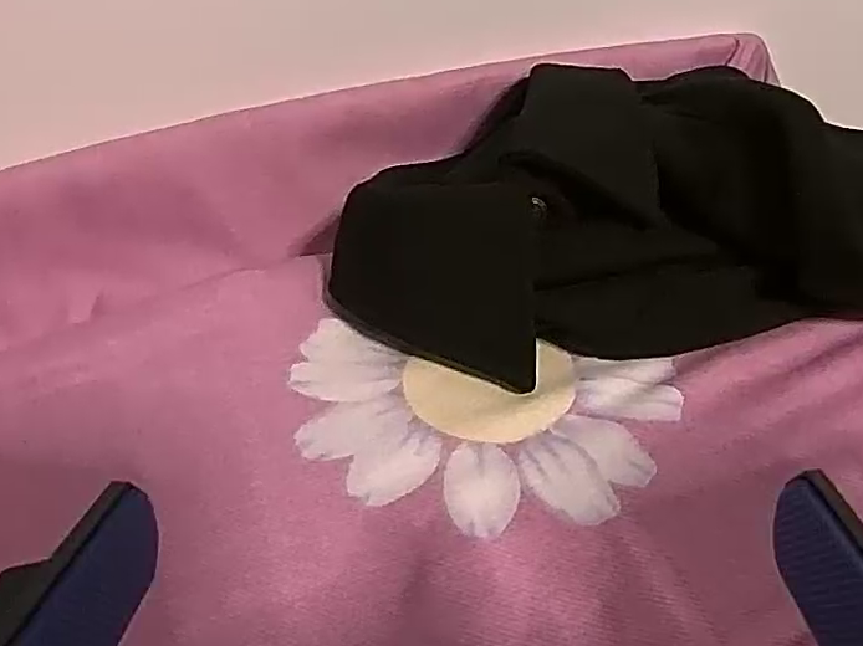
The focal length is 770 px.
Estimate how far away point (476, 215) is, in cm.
28.4
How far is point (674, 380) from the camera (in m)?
0.280
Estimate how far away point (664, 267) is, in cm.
31.4
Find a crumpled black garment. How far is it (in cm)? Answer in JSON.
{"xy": [659, 211], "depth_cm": 31.4}
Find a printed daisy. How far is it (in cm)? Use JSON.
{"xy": [485, 410], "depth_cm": 27.2}
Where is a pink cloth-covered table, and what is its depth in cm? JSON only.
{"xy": [162, 410], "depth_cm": 27.4}
